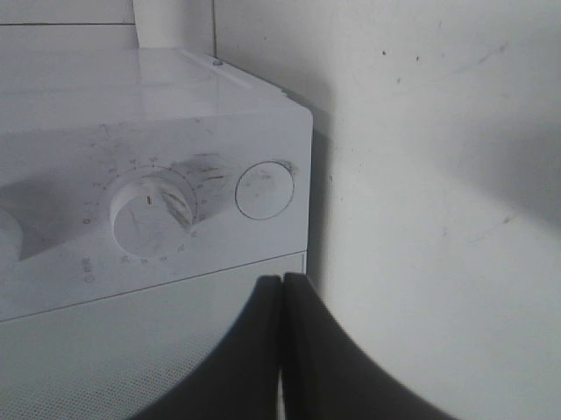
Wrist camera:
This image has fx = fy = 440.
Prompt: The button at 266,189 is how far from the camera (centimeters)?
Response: The button at 266,189 has a depth from the camera of 24.3 cm.

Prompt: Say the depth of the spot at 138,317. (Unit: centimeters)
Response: The z-distance from the camera to the spot at 138,317 is 24.3 cm.

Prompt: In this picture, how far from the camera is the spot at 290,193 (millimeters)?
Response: The spot at 290,193 has a depth from the camera of 251 mm.

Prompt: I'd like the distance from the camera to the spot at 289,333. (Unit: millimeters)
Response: The estimated depth of the spot at 289,333 from the camera is 93 mm.

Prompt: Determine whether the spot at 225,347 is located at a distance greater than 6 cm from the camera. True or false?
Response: true

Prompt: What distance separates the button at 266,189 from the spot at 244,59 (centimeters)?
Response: The real-world distance between the button at 266,189 and the spot at 244,59 is approximately 17.3 cm.

